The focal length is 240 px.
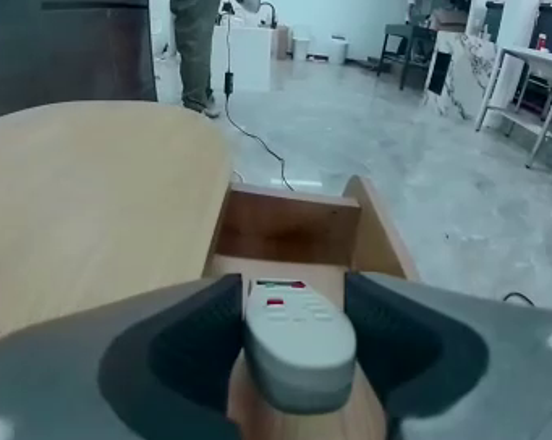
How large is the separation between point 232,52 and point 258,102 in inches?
23.51

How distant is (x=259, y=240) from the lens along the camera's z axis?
290 mm

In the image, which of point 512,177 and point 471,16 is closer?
point 512,177

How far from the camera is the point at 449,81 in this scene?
1690 mm

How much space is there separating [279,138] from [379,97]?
157.2cm

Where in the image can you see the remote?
(295, 335)

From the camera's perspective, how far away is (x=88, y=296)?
0.113m

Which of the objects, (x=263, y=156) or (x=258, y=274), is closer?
(x=258, y=274)

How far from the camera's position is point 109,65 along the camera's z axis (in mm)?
807

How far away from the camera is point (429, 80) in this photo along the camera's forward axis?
1.950 m

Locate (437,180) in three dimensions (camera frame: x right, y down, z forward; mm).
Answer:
(805, -164, 1061)

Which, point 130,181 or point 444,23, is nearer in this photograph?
point 130,181

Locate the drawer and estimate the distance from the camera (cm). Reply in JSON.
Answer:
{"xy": [288, 220], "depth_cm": 27.5}

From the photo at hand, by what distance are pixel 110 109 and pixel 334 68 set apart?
411.1 centimetres

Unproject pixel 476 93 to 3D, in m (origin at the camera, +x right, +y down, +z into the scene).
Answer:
(1.957, -1.118, 1.691)

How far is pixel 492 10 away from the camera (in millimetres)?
1389

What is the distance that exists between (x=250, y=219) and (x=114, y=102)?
0.302 meters

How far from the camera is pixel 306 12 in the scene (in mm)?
3551

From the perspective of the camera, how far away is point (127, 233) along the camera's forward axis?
0.482ft
